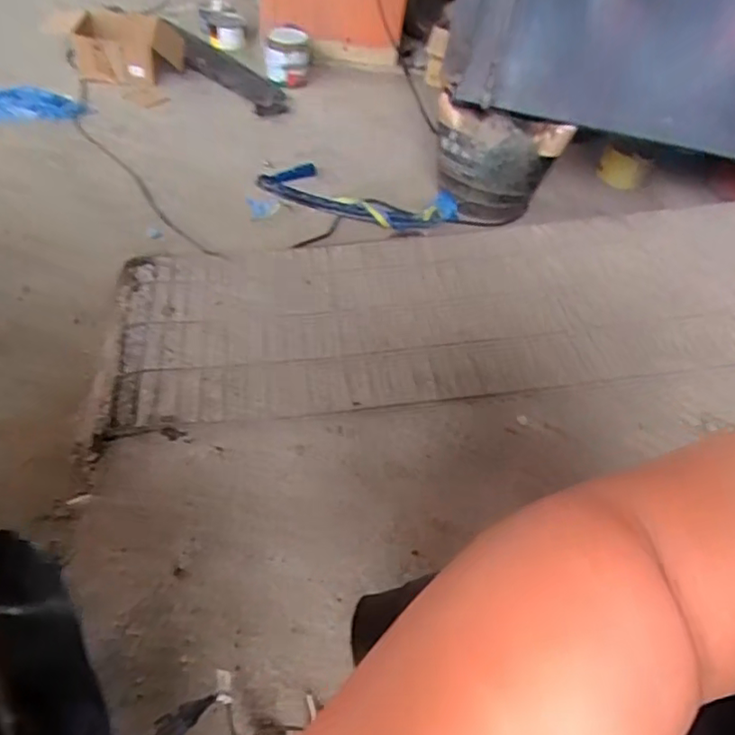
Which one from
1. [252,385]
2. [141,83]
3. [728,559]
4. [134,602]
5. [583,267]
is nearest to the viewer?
[728,559]

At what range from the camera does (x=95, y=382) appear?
107.8cm

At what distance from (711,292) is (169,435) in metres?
1.14

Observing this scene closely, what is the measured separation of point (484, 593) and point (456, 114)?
1627mm

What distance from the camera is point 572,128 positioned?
1.64 meters

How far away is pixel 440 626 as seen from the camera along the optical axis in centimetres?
23.2

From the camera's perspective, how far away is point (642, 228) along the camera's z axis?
1424mm

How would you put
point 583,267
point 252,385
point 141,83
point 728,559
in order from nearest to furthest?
point 728,559 < point 252,385 < point 583,267 < point 141,83

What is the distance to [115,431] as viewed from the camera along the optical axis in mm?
992

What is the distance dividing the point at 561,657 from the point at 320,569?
0.66 meters

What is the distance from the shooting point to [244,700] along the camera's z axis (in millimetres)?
708

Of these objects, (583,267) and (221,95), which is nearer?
(583,267)

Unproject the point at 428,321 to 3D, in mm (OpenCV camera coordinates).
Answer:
(122, -93, 1173)

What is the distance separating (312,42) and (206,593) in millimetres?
2245

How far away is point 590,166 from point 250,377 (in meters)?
1.45

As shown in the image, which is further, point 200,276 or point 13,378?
point 200,276

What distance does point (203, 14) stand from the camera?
226.9 cm

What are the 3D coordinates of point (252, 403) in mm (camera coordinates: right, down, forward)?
(-207, 64, 1037)

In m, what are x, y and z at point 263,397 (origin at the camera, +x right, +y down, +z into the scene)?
(-0.188, 0.055, 1.041)

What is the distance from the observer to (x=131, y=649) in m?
0.73

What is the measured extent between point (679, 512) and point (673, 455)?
0.04 meters

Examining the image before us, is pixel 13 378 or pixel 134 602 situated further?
pixel 13 378

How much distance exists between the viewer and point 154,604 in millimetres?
788
